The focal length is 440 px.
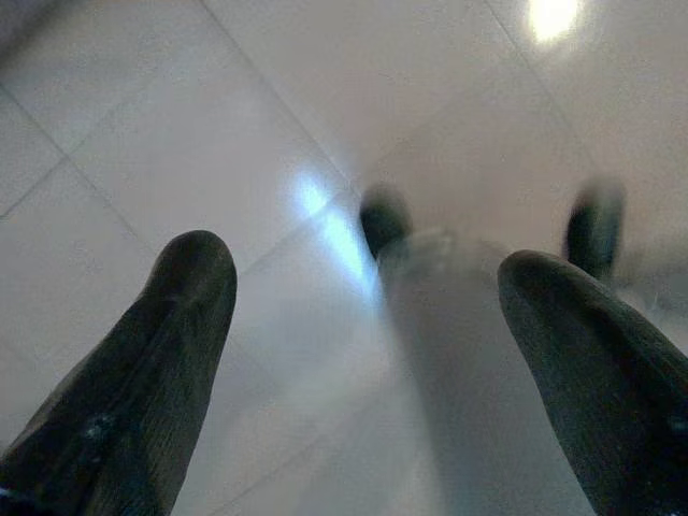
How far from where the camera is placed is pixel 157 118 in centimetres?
58.9

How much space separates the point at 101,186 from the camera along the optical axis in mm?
613

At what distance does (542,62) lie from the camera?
56.9 centimetres

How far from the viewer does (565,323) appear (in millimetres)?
78

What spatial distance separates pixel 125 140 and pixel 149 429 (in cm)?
63.2

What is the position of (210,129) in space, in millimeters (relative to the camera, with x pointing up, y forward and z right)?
(175, 592, -188)

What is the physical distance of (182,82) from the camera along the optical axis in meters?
0.577

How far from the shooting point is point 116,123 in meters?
0.591

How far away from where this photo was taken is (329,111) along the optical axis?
58.5cm

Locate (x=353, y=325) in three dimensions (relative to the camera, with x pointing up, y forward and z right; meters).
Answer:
(-0.102, 0.646, 0.009)

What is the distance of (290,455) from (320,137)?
515 mm

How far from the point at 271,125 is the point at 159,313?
55.8cm

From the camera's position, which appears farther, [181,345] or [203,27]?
[203,27]

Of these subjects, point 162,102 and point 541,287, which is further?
point 162,102

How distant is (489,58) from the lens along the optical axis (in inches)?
22.36

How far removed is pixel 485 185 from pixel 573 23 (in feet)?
0.761

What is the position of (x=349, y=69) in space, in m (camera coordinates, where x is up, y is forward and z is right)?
(0.249, 0.571, 0.004)

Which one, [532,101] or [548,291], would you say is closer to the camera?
[548,291]

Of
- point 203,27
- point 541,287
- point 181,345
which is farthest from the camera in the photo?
point 203,27

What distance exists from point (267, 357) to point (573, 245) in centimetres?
47.8

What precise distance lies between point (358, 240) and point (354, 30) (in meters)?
0.278

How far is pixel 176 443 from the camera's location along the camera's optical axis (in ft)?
0.232

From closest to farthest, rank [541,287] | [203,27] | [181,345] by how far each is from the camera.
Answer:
[181,345], [541,287], [203,27]
